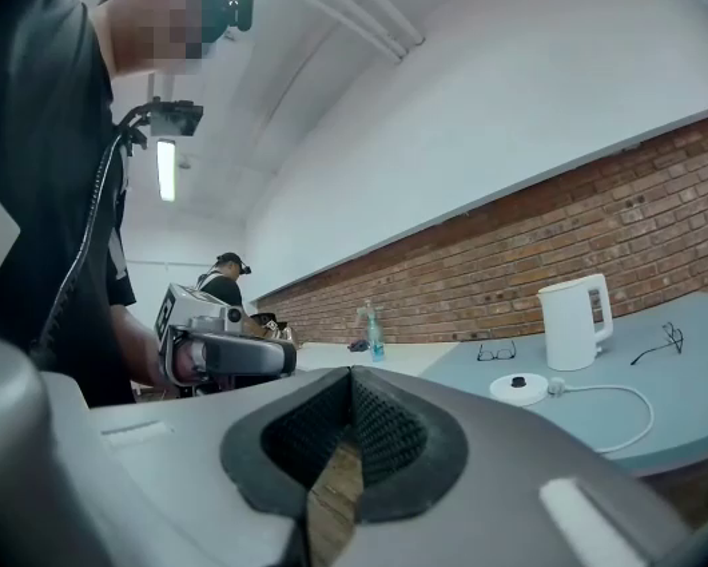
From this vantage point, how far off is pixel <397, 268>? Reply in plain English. 132 cm.
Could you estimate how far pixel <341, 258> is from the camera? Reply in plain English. 155 cm or so.
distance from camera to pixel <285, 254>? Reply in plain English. Approximately 233 cm.
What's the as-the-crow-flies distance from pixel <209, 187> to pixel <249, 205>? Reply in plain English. ~81 cm
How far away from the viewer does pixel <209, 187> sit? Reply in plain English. About 270 cm.
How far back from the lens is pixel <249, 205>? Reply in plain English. 338 cm or so.
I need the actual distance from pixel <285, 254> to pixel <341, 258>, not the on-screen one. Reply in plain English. 107 cm
